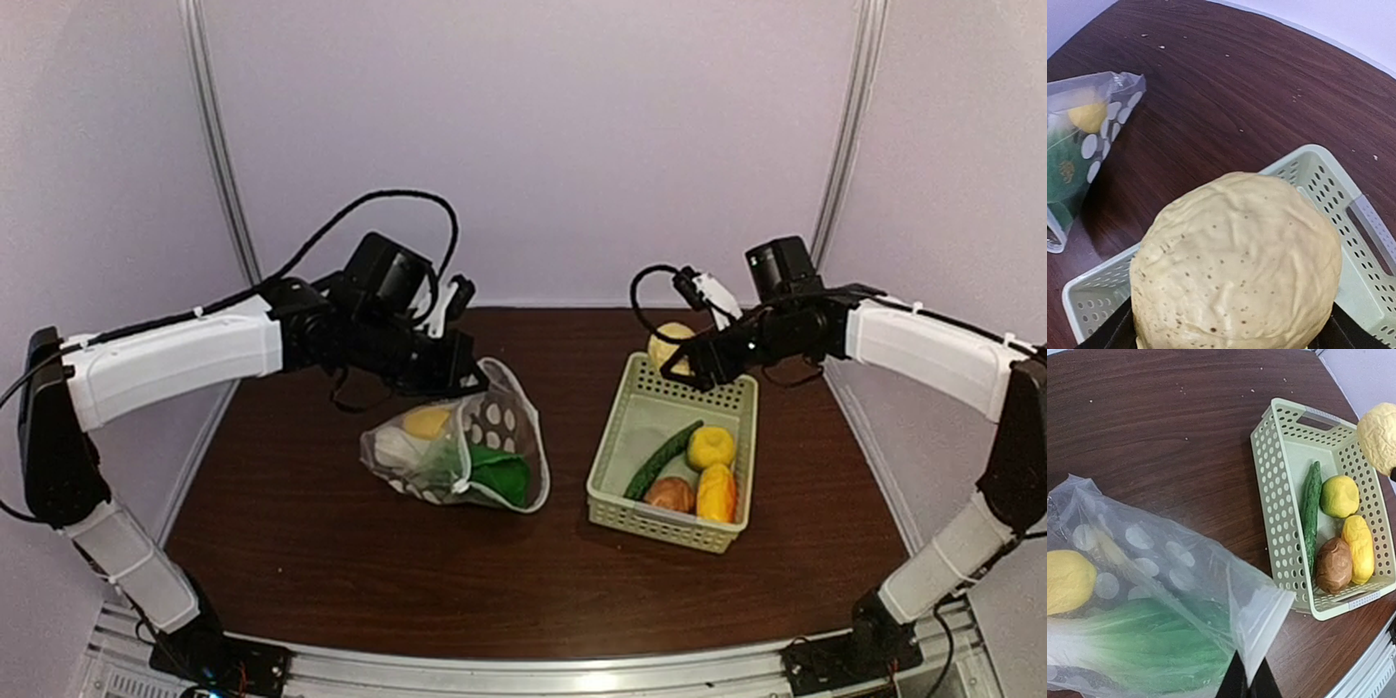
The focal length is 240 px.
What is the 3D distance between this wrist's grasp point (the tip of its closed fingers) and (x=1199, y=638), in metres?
0.131

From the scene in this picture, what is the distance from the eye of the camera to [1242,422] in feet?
1.238

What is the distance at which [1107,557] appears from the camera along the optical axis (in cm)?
23.3

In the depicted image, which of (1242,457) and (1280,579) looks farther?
(1242,457)

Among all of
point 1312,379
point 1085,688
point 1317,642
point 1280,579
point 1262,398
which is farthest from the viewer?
point 1312,379

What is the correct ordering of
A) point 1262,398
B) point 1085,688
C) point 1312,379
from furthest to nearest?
point 1312,379, point 1262,398, point 1085,688

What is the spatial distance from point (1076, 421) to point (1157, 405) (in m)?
0.119

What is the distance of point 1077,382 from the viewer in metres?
0.286

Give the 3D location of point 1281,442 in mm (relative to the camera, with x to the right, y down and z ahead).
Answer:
(74, -102, 289)

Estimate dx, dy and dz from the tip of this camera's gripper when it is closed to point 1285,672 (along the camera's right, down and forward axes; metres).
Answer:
(0.076, 0.158, 0.207)

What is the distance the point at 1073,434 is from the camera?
0.886 ft

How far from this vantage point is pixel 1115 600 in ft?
0.726

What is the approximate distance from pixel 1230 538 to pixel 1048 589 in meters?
0.224

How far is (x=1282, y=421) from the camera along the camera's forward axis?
34.6cm

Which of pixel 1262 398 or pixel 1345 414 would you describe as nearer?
pixel 1262 398

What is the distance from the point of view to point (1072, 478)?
257 mm

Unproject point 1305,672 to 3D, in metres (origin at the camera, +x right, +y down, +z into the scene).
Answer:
(0.123, 0.229, 0.309)

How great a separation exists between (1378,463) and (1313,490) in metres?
0.153

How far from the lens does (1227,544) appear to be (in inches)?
12.41

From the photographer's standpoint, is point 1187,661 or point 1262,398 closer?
point 1187,661

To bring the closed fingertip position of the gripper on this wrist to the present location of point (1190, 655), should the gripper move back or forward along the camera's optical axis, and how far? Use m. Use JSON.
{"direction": "forward", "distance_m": 0.115}

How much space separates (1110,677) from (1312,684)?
0.295m

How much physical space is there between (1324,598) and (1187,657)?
212 millimetres

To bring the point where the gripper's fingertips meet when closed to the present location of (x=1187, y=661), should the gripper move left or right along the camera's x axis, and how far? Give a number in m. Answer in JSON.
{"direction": "left", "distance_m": 0.045}

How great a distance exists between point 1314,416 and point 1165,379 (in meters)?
0.244

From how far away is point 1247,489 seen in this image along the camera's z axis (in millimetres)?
348

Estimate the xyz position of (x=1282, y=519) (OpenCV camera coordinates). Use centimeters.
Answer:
(7.5, -0.5, 29.6)
